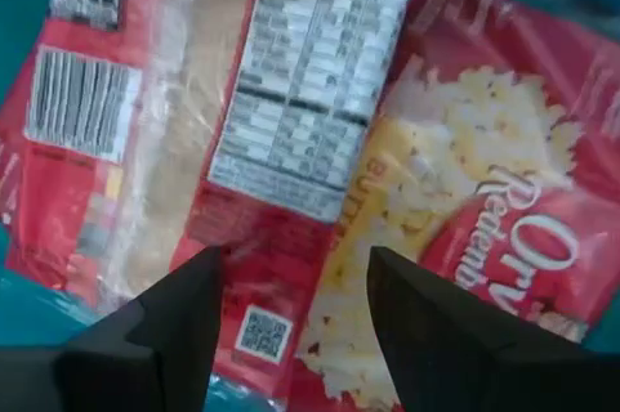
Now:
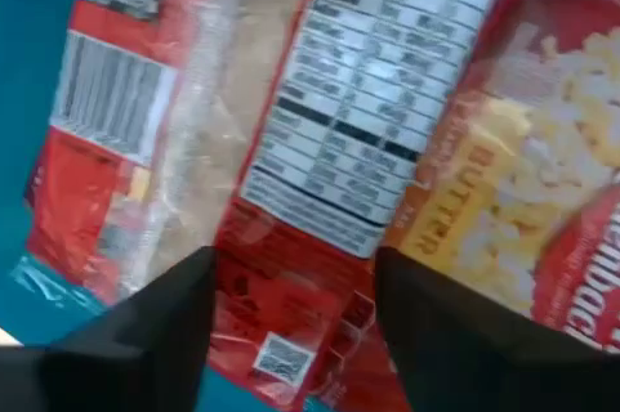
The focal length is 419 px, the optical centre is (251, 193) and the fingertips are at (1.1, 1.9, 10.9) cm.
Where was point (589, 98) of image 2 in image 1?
[461, 122]
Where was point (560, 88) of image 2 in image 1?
[439, 112]
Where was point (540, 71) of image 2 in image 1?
[425, 97]
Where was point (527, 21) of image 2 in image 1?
[416, 53]
